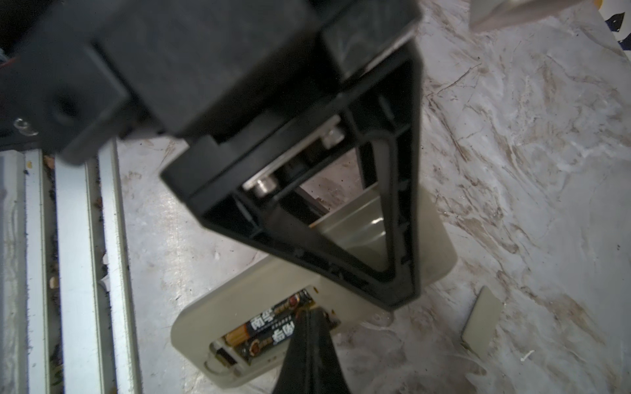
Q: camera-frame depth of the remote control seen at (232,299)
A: 0.096 m
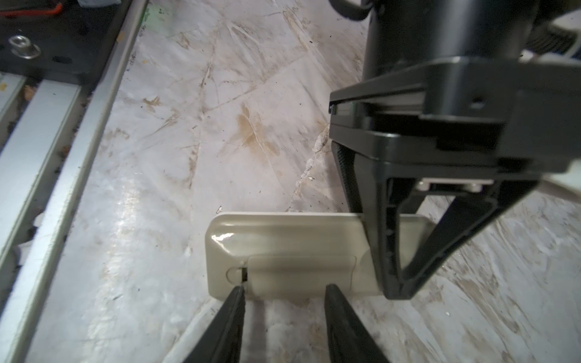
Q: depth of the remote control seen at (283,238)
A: 0.102 m
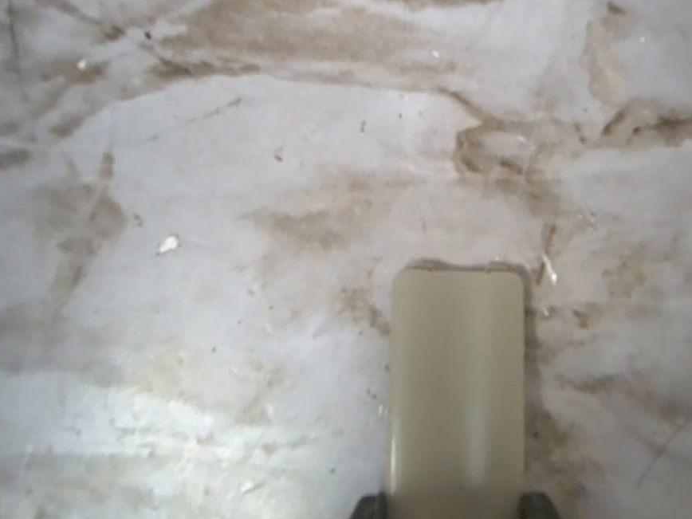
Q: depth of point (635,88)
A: 0.091 m
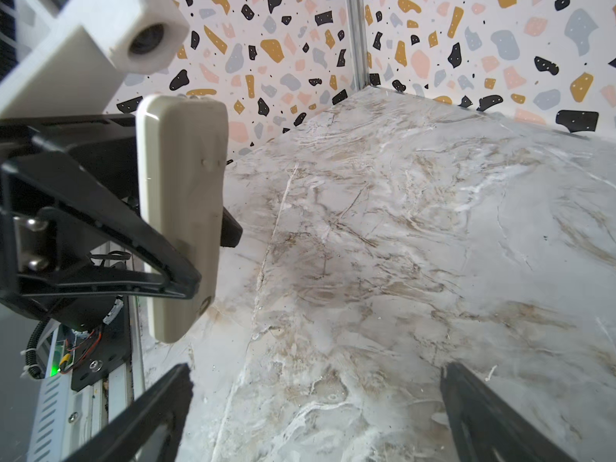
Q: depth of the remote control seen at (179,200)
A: 0.122 m
